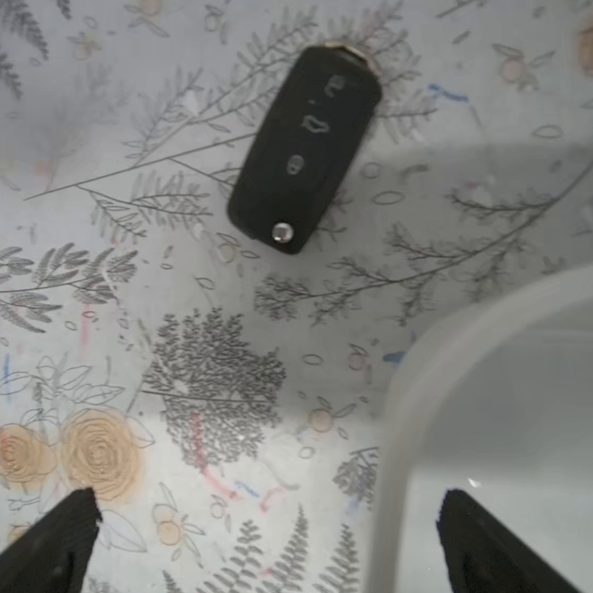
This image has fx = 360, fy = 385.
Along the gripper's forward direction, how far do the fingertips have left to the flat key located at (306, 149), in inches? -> Approx. 2.6in.
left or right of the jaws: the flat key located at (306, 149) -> Right.
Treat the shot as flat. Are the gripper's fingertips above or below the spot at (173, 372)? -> Below.
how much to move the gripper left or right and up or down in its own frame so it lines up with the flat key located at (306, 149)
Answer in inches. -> Right: 0.5in; up: 3.1in.
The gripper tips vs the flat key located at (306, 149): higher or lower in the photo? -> Lower.
